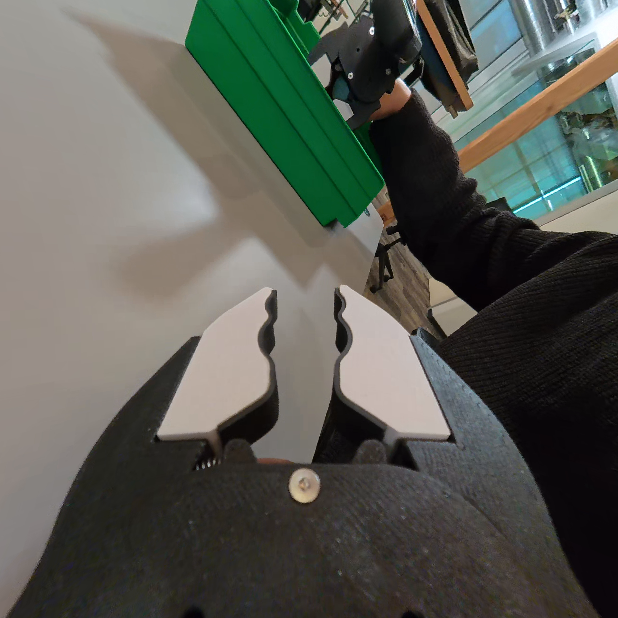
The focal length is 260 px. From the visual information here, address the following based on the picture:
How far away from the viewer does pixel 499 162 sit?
15.315 feet

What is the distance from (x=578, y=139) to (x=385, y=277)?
4.433m

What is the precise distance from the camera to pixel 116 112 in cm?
19.8

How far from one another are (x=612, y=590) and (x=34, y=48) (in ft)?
1.657

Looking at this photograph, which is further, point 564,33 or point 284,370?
point 564,33

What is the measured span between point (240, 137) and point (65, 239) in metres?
0.249

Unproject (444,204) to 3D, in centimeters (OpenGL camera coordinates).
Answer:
(20.3, 15.7, -39.0)

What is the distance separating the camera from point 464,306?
2.881 metres

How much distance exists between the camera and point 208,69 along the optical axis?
0.310 m

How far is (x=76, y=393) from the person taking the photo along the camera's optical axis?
0.388ft

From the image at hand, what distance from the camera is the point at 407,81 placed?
1.995 meters

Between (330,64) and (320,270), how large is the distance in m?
0.237

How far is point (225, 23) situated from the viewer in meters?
0.275

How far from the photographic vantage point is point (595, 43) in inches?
103.40

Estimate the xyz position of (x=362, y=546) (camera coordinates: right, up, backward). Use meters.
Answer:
(0.009, -0.039, -0.042)

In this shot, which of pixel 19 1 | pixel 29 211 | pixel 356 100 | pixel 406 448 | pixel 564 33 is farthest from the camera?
pixel 564 33

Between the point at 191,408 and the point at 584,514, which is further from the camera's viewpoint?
the point at 584,514
